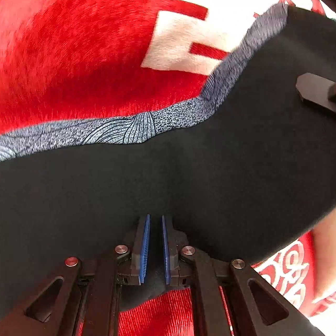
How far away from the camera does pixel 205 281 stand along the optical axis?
0.175 feet

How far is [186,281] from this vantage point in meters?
0.07

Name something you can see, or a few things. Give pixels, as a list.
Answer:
- speckled grey-blue patterned band (114,129)
- red plush blanket (51,64)

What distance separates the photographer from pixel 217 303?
0.134 feet

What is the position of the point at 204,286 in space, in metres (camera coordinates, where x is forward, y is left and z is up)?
(0.050, -0.016, -0.047)

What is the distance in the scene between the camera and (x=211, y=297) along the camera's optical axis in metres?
0.04

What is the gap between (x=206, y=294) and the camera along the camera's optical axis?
0.05m

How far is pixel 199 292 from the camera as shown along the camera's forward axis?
4.8 centimetres

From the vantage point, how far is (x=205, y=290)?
1.88 inches

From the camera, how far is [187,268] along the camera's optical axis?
6.9 centimetres

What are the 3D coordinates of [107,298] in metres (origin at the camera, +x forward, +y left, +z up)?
(0.043, 0.022, -0.049)
